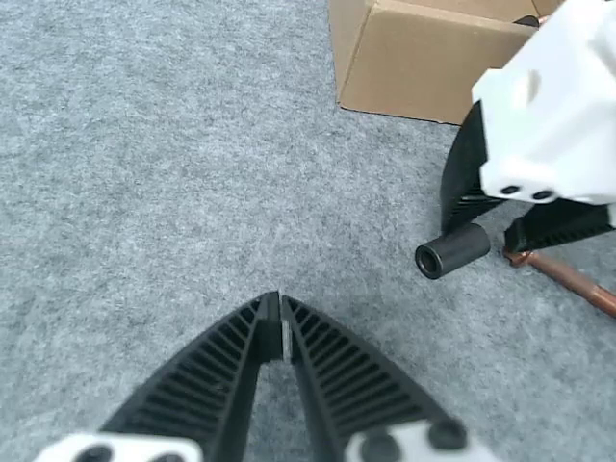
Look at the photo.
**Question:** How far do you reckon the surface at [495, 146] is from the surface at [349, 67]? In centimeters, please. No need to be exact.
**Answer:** 14 cm

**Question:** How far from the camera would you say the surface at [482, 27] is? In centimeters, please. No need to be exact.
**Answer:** 22 cm

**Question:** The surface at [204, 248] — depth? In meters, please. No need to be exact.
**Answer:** 0.20 m

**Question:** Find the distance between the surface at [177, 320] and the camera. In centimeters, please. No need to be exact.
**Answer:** 18 cm

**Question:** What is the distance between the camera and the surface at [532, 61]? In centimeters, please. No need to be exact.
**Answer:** 12 cm

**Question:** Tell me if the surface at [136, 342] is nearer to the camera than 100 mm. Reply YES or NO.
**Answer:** NO

